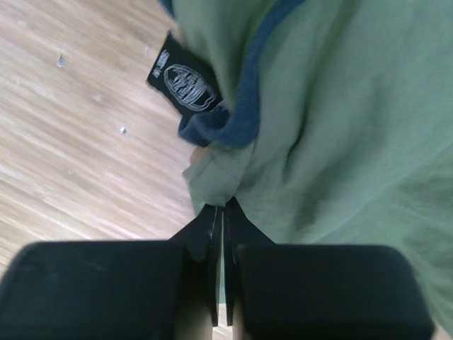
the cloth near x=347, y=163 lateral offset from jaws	Right by 5.7 centimeters
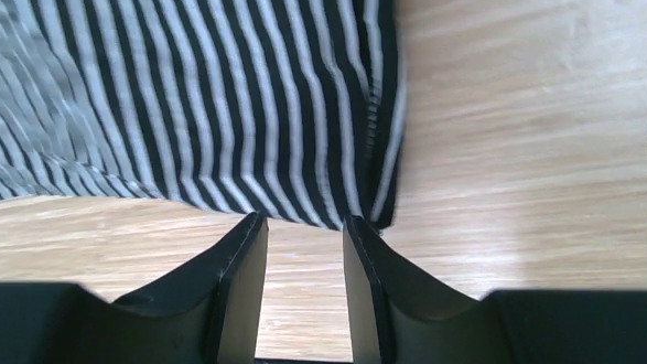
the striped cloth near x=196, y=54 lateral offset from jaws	Left by 4.3 centimeters
